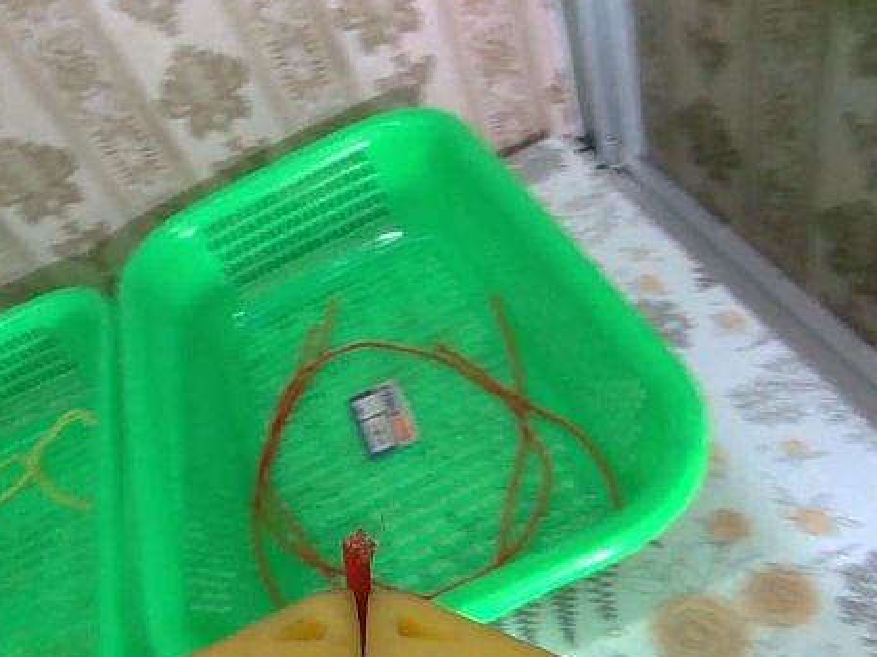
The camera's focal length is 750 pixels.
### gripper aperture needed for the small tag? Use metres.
approximately 0.036 m

